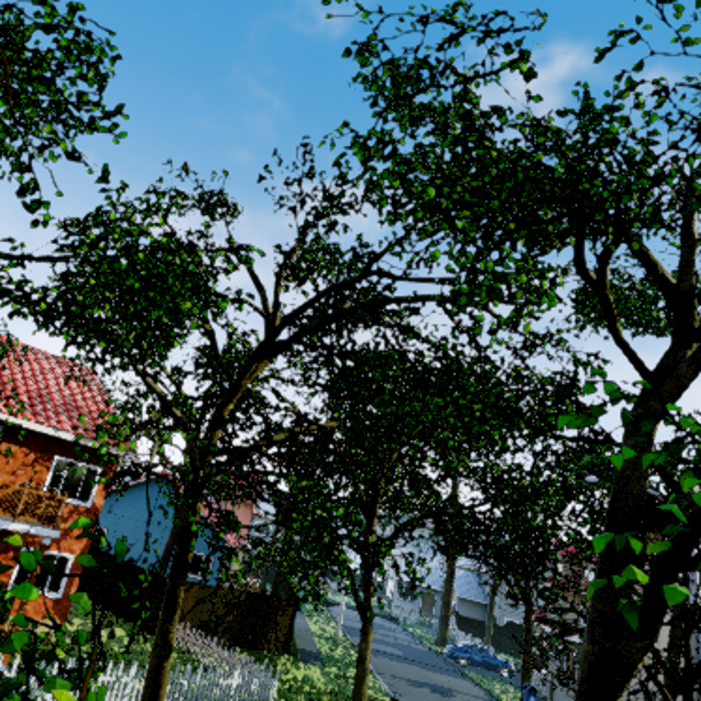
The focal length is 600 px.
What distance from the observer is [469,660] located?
1803 inches

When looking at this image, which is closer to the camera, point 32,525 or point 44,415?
point 32,525

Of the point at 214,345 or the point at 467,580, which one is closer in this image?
the point at 214,345

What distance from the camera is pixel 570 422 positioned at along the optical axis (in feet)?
6.32

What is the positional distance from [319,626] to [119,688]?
28.4 meters

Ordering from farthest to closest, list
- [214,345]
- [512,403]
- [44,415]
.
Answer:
[44,415], [214,345], [512,403]

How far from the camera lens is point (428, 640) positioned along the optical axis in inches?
2211

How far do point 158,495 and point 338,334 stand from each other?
83.8ft

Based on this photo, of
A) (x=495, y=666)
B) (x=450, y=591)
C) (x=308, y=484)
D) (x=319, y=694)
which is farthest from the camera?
(x=450, y=591)

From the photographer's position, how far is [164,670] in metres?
14.5

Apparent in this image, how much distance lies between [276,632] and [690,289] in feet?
90.9

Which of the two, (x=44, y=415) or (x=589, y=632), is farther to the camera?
(x=44, y=415)

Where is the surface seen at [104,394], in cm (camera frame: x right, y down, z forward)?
(-1080, 182, 2542)

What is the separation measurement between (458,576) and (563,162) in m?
70.8

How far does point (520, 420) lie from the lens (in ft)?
38.2

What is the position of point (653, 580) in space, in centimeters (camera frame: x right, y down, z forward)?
(330, 246, 774)

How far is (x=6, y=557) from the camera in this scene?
19857mm

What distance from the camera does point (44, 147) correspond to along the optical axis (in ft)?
21.2

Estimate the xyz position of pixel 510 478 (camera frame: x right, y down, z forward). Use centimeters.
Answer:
(471, 372, 2009)

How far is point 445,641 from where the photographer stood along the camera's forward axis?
2087 inches

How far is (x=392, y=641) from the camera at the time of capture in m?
49.2

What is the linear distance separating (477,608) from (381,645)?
27340 mm

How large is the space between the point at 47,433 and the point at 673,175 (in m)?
20.1
